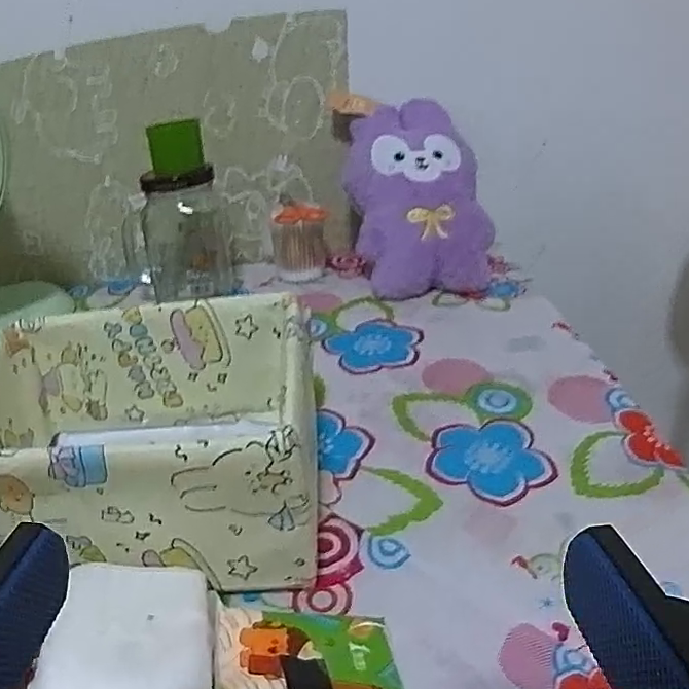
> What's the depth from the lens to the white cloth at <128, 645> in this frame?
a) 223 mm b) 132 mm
a
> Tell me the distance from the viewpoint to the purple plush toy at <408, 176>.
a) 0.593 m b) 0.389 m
a
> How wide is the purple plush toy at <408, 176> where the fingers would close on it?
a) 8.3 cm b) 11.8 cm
b
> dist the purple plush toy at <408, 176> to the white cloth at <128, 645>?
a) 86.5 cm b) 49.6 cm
b
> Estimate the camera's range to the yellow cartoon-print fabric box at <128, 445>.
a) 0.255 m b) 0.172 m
a
